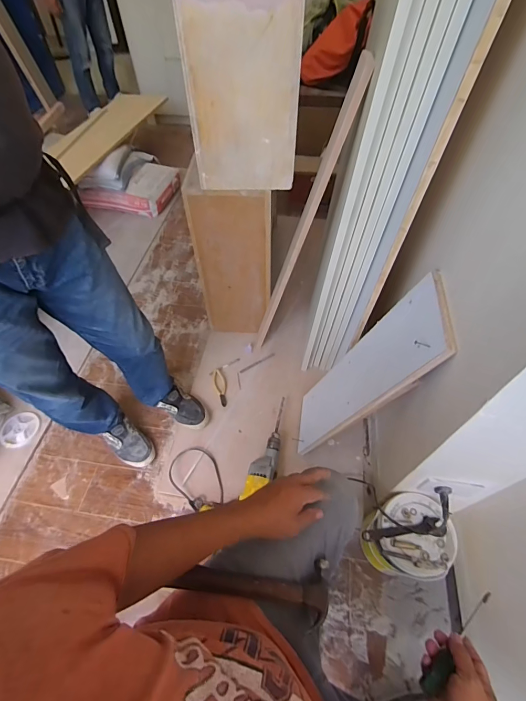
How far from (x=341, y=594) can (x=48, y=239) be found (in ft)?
3.440

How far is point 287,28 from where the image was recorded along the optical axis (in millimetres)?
663

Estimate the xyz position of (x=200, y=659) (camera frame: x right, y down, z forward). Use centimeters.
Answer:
(-5.2, 26.0, 28.7)

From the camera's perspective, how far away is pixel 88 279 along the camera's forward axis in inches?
26.41

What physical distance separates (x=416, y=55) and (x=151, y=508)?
123.2cm

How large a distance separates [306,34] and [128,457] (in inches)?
92.12

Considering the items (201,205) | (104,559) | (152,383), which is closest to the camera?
(104,559)

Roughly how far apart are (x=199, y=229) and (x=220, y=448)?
70.1 centimetres

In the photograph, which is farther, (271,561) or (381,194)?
(381,194)

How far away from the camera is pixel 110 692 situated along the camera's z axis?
0.621ft

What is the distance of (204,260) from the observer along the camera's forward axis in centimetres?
112.3

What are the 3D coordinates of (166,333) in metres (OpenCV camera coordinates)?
(-0.403, -0.069, 1.430)

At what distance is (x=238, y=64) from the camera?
701 mm

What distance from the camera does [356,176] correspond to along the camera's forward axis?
0.708 m

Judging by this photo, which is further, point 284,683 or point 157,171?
point 157,171

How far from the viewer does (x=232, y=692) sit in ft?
0.954

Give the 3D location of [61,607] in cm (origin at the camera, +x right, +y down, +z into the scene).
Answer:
(-12.7, 16.2, 21.4)

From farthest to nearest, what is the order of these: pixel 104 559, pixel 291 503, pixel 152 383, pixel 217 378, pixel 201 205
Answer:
1. pixel 217 378
2. pixel 152 383
3. pixel 201 205
4. pixel 291 503
5. pixel 104 559

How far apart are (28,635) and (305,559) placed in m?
0.428

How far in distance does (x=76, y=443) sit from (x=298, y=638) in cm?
98.3

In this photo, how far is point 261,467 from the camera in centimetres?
101.8

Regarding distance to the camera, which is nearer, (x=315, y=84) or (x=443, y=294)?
(x=443, y=294)

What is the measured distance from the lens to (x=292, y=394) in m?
1.226
